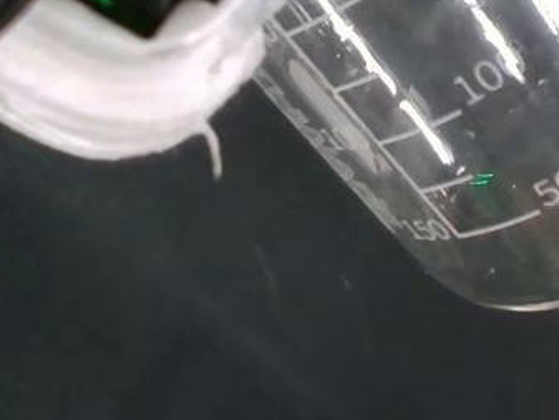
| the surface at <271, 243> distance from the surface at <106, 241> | 2.3 inches. |
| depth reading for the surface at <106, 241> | 11.4 inches. |
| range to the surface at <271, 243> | 12.8 inches. |
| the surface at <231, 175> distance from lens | 12.5 inches. |
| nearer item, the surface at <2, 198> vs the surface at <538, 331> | The surface at <2, 198>. |
